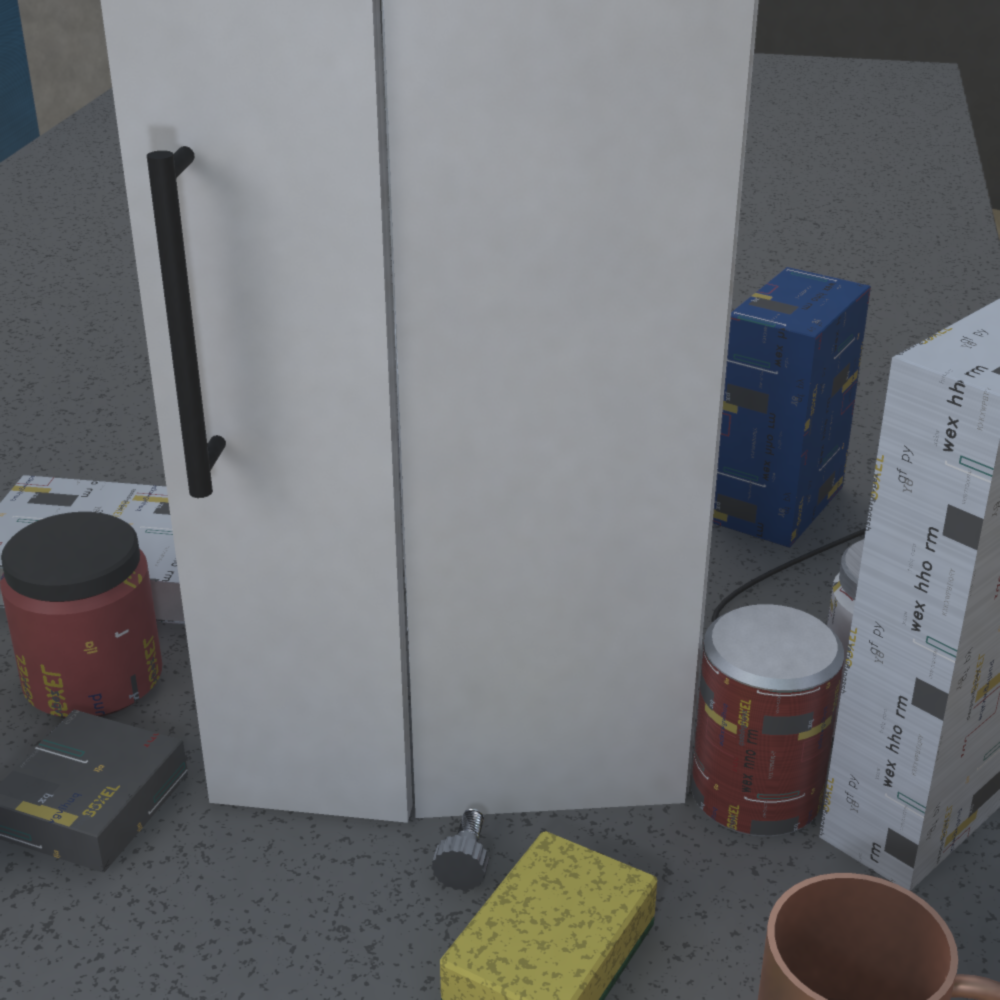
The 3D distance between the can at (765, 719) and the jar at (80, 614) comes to 0.39 m.
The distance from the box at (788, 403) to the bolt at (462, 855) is 0.41 m.
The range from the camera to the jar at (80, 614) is 0.86 m.
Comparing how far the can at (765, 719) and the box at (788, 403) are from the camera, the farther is the box.
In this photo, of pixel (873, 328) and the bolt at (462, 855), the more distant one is pixel (873, 328).
